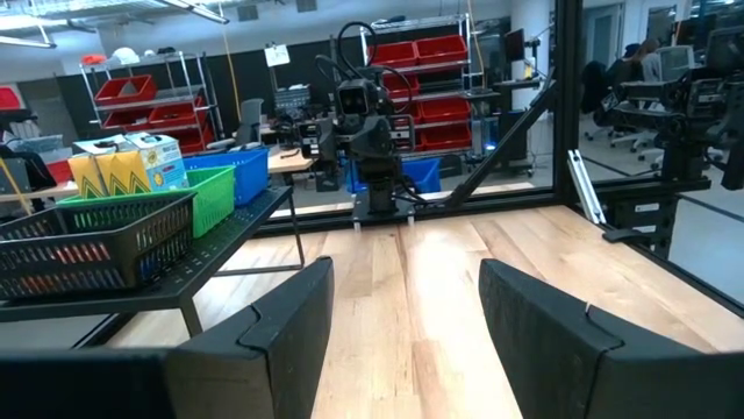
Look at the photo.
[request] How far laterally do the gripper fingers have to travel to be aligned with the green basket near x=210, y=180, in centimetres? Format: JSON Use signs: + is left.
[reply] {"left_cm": 19.2}
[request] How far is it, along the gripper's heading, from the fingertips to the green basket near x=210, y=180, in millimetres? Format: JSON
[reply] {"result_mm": 303}
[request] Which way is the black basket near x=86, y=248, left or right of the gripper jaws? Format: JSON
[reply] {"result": "left"}
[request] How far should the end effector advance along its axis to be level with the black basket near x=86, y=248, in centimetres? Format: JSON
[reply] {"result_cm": 15.5}
